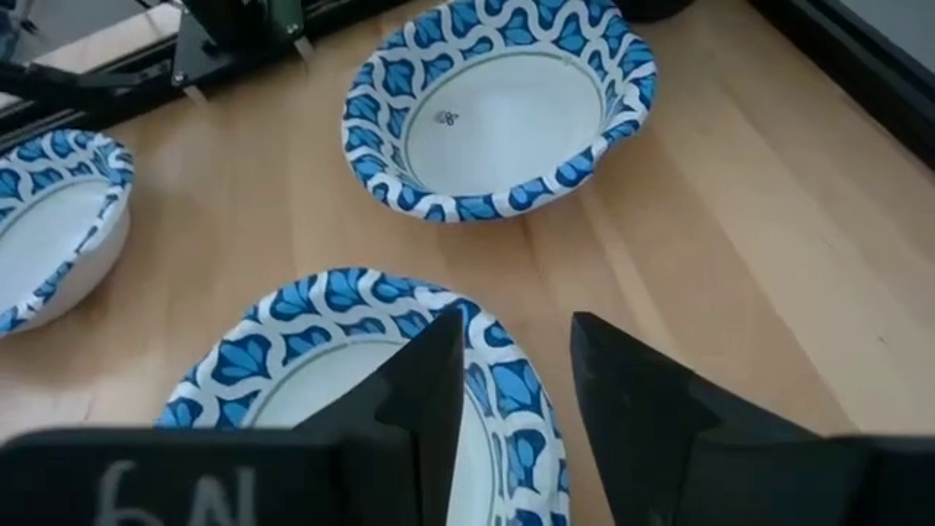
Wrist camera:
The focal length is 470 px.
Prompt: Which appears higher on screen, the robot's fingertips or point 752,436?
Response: The robot's fingertips

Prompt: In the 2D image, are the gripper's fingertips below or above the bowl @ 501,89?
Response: Below

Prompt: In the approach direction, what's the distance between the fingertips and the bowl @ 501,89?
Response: 258 mm

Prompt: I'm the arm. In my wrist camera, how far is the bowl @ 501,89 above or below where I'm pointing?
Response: Up by 54 mm

